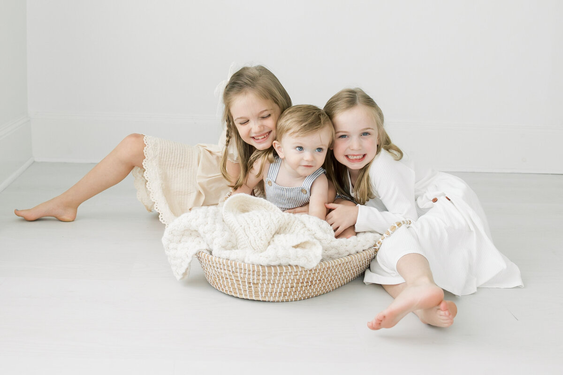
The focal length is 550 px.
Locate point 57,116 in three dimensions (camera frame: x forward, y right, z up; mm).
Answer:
(2635, -1066, 338)

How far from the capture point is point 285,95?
1.69 m

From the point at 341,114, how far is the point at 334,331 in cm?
62

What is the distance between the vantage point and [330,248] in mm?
1364

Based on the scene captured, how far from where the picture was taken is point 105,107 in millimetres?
2656

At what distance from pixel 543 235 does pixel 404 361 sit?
1.04 m

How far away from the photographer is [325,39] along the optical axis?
8.67ft

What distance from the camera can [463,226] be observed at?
4.79 feet

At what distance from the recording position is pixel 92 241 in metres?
1.67

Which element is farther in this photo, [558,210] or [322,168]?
[558,210]

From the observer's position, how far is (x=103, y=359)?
1046 millimetres

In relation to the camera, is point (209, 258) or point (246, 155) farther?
point (246, 155)

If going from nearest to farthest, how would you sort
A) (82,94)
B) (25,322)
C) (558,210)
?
(25,322), (558,210), (82,94)

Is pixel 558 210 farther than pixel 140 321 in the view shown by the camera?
Yes

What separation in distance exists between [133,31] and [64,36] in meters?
0.31

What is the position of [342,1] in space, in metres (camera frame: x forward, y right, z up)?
(2.61, 0.29, 0.88)

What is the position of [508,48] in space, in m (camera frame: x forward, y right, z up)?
(2.73, 1.12, 0.69)

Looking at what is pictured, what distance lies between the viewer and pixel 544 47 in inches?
108

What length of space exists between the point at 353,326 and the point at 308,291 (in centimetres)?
15

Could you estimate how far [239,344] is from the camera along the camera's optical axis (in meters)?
1.12

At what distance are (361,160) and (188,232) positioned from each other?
20.5 inches

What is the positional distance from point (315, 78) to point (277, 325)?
1.70 metres

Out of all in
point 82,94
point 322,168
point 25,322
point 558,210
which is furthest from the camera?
point 82,94
